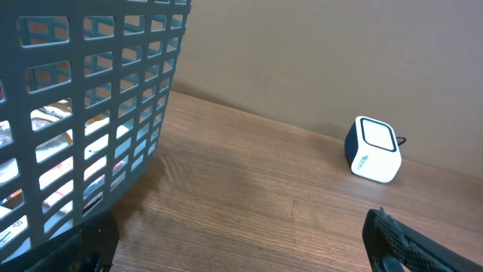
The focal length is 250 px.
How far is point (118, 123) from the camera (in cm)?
22.1
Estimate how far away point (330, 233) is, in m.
0.35
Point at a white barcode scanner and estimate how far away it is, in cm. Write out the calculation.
Pixel: (373, 155)
Opposite edges: (344, 140), (400, 158)
Span in the image = √((400 − 344)² + (158 − 140)²) = 59 px
Real span ≈ 11.8 cm
Depth = focal length × real span ÷ span in the image = 250 × 11.8 ÷ 59 = 50.0 cm
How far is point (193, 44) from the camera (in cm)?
58.5
